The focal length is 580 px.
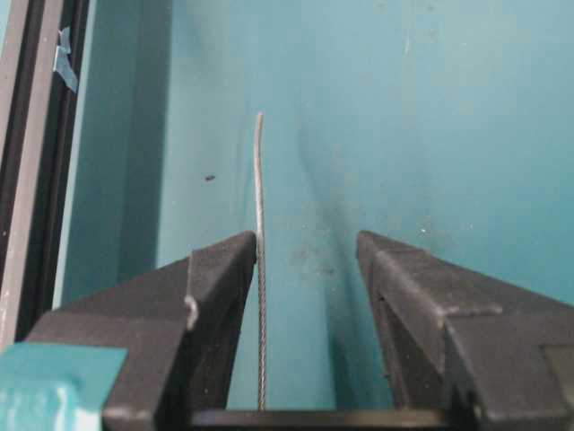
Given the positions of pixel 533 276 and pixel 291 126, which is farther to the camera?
pixel 291 126

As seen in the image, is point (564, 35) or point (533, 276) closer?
point (533, 276)

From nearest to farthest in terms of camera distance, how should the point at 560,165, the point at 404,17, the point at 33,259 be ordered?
1. the point at 33,259
2. the point at 560,165
3. the point at 404,17

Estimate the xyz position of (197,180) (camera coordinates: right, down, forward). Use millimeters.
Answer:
(-33, -16, 224)

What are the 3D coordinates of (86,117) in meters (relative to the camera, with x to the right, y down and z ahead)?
(-0.080, -0.043, 0.236)

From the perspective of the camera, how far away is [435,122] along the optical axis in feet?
0.741

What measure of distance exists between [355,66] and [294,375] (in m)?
0.124

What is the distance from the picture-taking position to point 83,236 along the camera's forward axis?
0.219 meters

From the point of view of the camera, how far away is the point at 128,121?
0.770 feet

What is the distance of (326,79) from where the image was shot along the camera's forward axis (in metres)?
0.235

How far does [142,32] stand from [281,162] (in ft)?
0.281

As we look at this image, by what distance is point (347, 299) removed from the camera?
0.675 feet

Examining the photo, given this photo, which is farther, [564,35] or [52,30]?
[564,35]

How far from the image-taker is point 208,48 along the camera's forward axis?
243 millimetres

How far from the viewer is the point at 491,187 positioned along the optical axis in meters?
0.216

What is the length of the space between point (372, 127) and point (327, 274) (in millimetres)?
61

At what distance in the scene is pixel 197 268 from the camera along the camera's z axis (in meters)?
0.108

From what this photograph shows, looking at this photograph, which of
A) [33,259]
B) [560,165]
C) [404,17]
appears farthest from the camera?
[404,17]

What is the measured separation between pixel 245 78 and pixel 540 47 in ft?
0.389

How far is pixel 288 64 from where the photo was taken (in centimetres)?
23.9

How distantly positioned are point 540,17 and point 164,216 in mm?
170

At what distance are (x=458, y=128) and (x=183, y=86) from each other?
11.1 cm

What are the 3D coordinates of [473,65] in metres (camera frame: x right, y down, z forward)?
(0.075, -0.063, 0.232)
